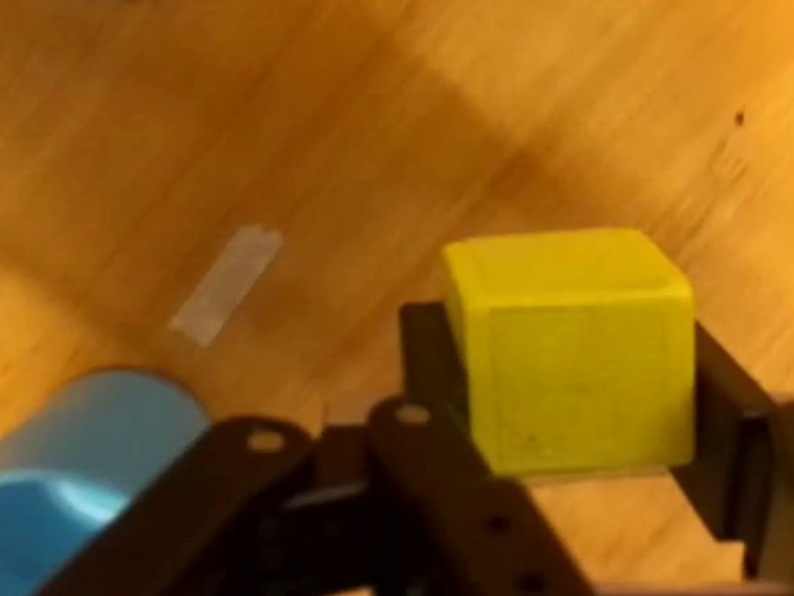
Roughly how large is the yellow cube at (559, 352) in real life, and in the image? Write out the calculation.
Actual size ≈ 3.4 cm
Opposite edges: (463, 357), (692, 346)
Size in pixels = √((692 − 463)² + (357 − 346)²) = 229 px
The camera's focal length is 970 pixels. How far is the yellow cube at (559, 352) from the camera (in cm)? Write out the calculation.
Distance = focal length × actual size / size in pixels = 970 × 3.4 / 229 = 14.4 cm
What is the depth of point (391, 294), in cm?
26.8
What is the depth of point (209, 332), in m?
0.270
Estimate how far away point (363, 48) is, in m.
0.249
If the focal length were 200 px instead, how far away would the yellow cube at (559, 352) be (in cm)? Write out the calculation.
Distance = focal length × actual size / size in pixels = 200 × 3.4 / 229 = 3.0 cm
